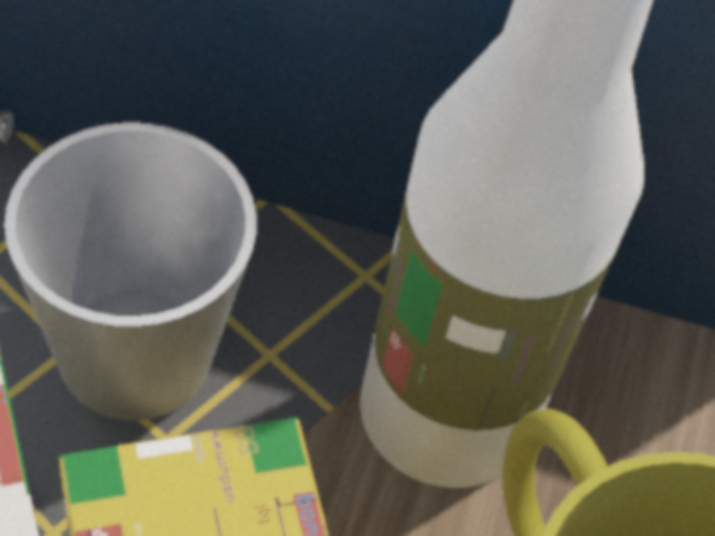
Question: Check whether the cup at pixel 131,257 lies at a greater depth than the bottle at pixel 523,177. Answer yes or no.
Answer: yes

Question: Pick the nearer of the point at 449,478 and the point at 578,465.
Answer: point at 578,465

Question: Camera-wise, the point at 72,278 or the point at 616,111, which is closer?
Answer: point at 616,111

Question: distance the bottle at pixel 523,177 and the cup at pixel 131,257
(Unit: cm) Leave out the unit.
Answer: 18.3

